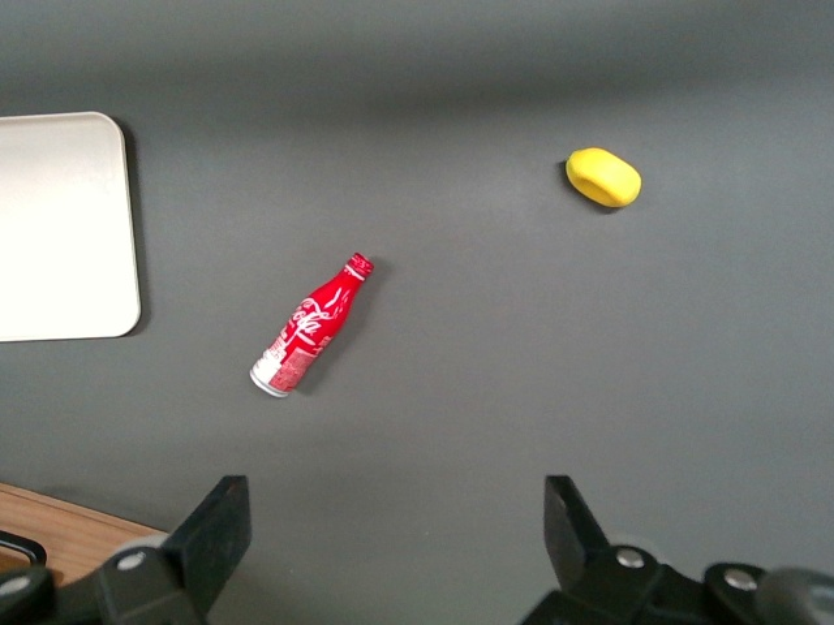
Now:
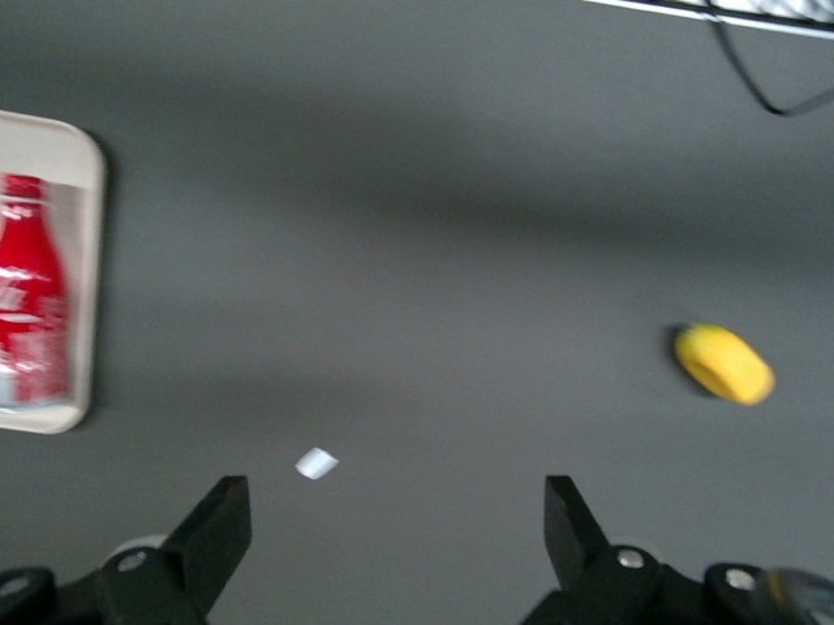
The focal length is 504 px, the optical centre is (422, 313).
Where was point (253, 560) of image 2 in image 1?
[271, 409]
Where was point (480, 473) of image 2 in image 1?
[428, 308]
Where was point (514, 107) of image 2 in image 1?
[390, 25]
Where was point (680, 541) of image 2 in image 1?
[607, 336]
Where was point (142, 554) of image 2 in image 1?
on the gripper
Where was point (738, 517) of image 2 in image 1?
[651, 308]
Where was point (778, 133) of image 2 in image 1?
out of view
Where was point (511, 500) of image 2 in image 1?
[458, 326]
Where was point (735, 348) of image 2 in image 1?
[595, 158]
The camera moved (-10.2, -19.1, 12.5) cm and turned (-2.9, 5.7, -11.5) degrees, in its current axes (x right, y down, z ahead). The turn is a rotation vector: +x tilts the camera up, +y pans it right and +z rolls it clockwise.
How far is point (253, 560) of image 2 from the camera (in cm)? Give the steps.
Match in image 1: (271, 409)
Lens distortion: small
With the camera's turn undone = (271, 409) rotated by (2.9, -5.7, 11.5) degrees = (202, 348)
Parallax in y = 348 - 560 = -212 px
Pixels from centre = 348 - 313 = 35 px
Depth = (focal length * move down - pixels from centre * move ahead) / parallax = (504 * (-19.1) - 35 * 12.5) / (-212) = (-9626.4 - 437.5) / (-212) = -10063.9 / (-212) = 47.5 cm
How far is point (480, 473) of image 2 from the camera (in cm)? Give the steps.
Match in image 1: (428, 308)
Lens distortion: small
With the camera's turn undone = (428, 308) rotated by (2.9, -5.7, 11.5) degrees = (381, 279)
Parallax in y = 279 - 473 = -194 px
Pixels from centre = 279 - 313 = -34 px
Depth = (focal length * move down - pixels from centre * move ahead) / parallax = (504 * (-19.1) - (-34) * 12.5) / (-194) = (-9626.4 - (-425)) / (-194) = -9201.4 / (-194) = 47.4 cm
